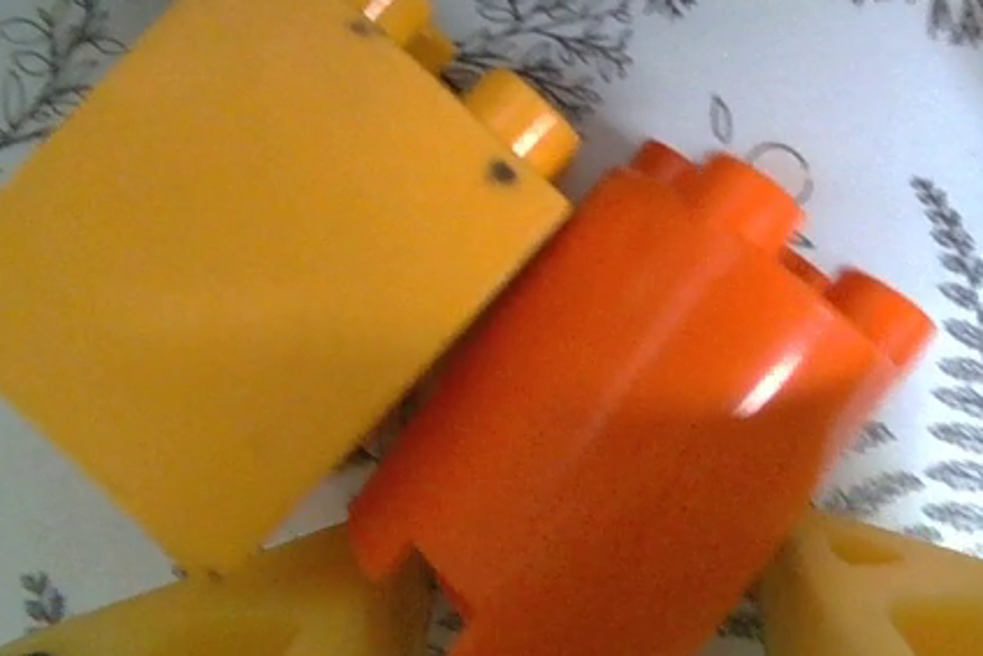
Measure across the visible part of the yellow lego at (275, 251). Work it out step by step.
Physical span ≈ 3.1 cm
Edges: (98, 86), (413, 380)
Apparent span = √((413 - 98)² + (380 - 86)²) = 431 px
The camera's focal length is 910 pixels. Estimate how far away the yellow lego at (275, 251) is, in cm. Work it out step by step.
Depth = focal length · physical span / apparent span = 910 · 3.1 / 431 = 6.5 cm
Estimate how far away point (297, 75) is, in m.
0.07
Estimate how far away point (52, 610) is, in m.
0.10
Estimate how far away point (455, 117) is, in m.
0.07
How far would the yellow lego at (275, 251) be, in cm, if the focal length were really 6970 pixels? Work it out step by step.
Depth = focal length · physical span / apparent span = 6970 · 3.1 / 431 = 50.1 cm
